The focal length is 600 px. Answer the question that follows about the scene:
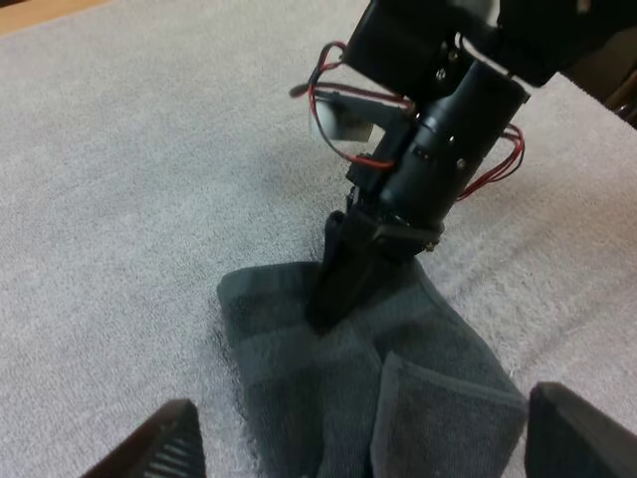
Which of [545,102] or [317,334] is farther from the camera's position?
[545,102]

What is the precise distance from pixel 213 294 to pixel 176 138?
0.525 ft

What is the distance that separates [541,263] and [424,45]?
0.830 feet

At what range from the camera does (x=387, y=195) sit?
1.195ft

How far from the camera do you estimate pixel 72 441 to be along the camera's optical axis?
0.386m

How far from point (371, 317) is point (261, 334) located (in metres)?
0.082

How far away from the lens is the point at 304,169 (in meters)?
0.536

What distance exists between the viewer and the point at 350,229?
1.191 ft

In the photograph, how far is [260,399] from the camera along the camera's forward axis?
394 mm

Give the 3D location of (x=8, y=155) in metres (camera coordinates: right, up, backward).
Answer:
(-0.265, 0.077, -0.502)

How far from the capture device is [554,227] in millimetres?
532

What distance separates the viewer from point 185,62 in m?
0.591

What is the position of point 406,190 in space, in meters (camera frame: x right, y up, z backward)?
(0.044, 0.035, -0.359)

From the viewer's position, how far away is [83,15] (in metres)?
0.607

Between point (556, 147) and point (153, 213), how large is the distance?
38.0 centimetres

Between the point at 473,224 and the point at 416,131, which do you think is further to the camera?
the point at 473,224

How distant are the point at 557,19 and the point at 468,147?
0.079 meters

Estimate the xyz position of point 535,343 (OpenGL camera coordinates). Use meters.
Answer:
(0.156, -0.071, -0.466)

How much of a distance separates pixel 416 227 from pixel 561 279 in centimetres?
19.7

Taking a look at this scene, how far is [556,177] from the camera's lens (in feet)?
1.859

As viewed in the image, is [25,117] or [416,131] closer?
[416,131]
